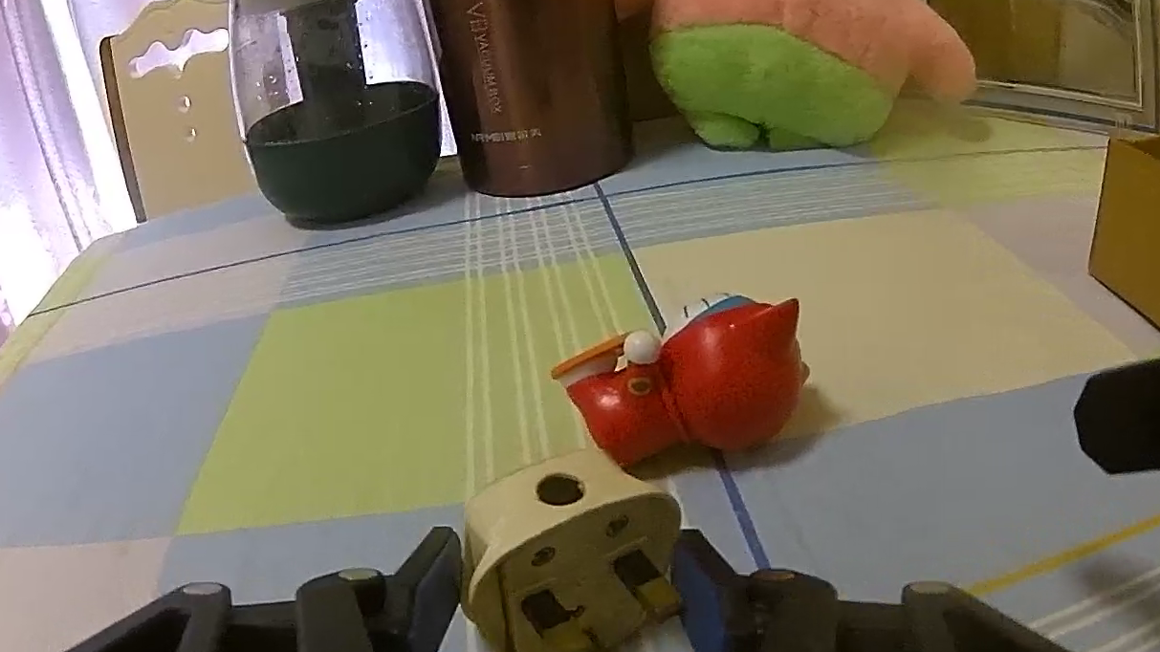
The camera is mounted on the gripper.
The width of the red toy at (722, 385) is 3.5 cm.
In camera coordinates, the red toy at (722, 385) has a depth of 18.6 cm.
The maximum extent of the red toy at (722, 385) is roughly 6.3 cm.
